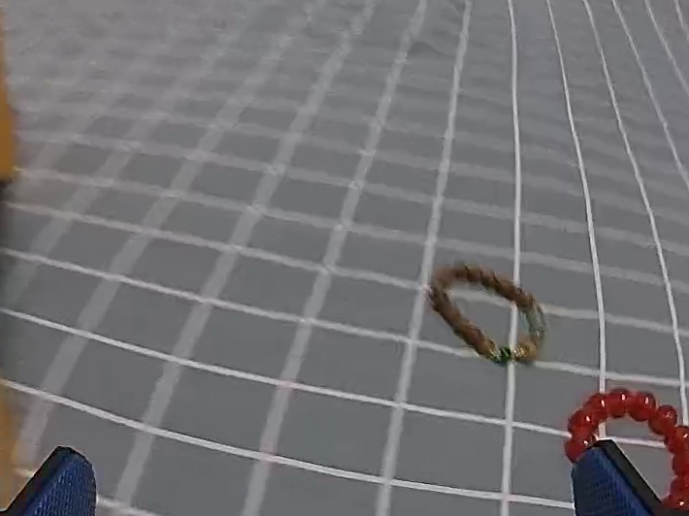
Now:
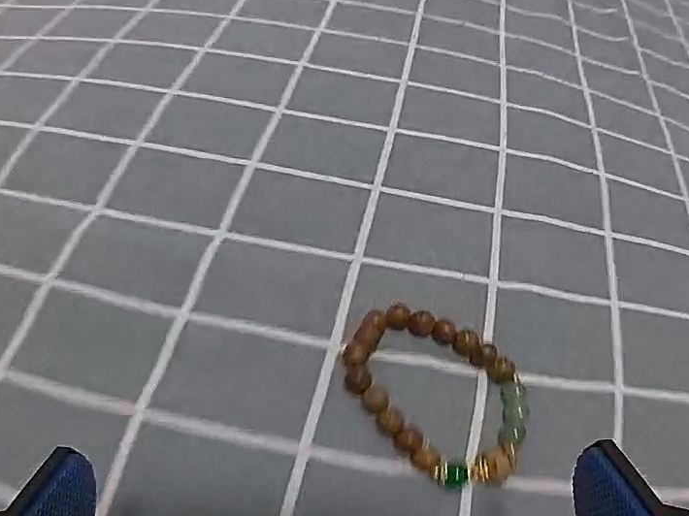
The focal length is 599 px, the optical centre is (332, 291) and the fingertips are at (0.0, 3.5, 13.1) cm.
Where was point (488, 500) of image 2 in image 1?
[525, 376]
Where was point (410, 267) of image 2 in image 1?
[465, 243]
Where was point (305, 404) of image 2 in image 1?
[407, 318]
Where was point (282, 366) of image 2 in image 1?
[391, 297]
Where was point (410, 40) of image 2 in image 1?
[450, 111]
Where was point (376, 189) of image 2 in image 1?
[438, 202]
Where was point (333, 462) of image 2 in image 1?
[429, 348]
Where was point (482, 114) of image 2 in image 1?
[504, 159]
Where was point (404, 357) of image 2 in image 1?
[465, 294]
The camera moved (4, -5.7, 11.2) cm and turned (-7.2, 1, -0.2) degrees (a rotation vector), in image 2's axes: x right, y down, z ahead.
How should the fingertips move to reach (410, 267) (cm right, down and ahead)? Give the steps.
Same point in image 1: (465, 243)
Lens distortion: small
With the camera's turn undone = (465, 243) rotated by (7.2, -1, 0.2) degrees = (457, 167)
Disparity in y = 167 − 267 = -100 px
Pixels from centre = 167 − 291 = -124 px
Depth = (focal length × move down − pixels from centre × move ahead) / disparity = (599 × (-5.7) − (-124) × 11.2) / (-100) = (-3414.3 − (-1388.8)) / (-100) = -2025.5 / (-100) = 20.3 cm
Right of the camera = (x − centre x) × depth / focal length = (410 − 332) × 20.3 / 599 = 2.6 cm
Down from the camera = (y − centre y) × depth / focal length = (267 − 291) × 20.3 / 599 = -0.8 cm
From the fingertips = (right, down, depth) − fingertips = (2.6, -0.8, 20.3) − (0.0, 3.5, 13.1) = (2.6, -4.3, 7.2) cm
Between the fingers? no
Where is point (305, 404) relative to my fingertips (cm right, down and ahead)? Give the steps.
Same point in image 1: (407, 318)
Lens distortion: small
With the camera's turn undone = (407, 318) rotated by (7.2, -1, 0.2) degrees = (397, 243)
Disparity in y = 243 − 404 = -161 px
Pixels from centre = 243 − 291 = -48 px
Depth = (focal length × move down − pixels from centre × move ahead) / disparity = (599 × (-5.7) − (-48) × 11.2) / (-161) = (-3414.3 − (-537.6)) / (-161) = -2876.7 / (-161) = 17.9 cm
Right of the camera = (x − centre x) × depth / focal length = (305 − 332) × 17.9 / 599 = -0.8 cm
Down from the camera = (y − centre y) × depth / focal length = (404 − 291) × 17.9 / 599 = 3.4 cm
From the fingertips = (right, down, depth) − fingertips = (-0.8, 3.4, 17.9) − (0.0, 3.5, 13.1) = (-0.8, -0.1, 4.8) cm
Between the fingers? no
